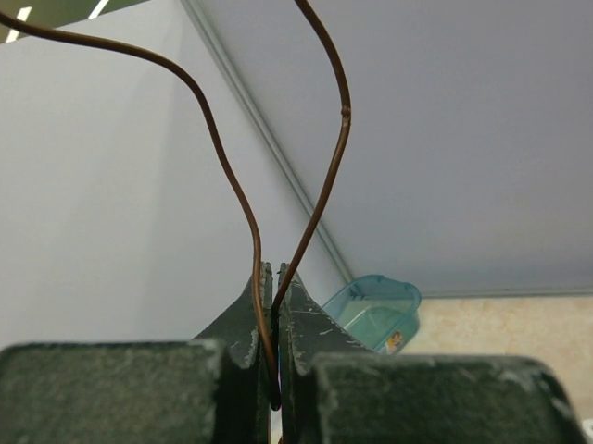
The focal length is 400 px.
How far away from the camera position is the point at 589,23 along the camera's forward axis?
63.0 cm

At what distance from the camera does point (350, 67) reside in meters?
0.856

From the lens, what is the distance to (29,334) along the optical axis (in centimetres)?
63.0

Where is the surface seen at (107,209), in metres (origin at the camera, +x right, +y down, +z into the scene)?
(-0.362, -0.024, 0.744)

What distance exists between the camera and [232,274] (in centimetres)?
93.1

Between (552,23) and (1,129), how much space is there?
913 millimetres

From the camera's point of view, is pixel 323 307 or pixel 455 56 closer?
pixel 323 307

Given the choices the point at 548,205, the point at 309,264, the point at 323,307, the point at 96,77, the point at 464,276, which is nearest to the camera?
the point at 323,307

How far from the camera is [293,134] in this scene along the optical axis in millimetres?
1033

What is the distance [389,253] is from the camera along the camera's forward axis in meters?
1.105

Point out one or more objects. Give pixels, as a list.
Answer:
- brown cable [232, 178]

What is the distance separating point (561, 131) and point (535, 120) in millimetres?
47

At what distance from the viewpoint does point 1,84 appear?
2.107ft

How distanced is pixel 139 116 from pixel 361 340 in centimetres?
84.3

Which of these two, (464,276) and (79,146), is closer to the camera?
(79,146)

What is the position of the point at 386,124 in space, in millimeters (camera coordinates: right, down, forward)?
(197, -215, 890)

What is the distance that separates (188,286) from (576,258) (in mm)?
817

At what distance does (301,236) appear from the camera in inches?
44.20
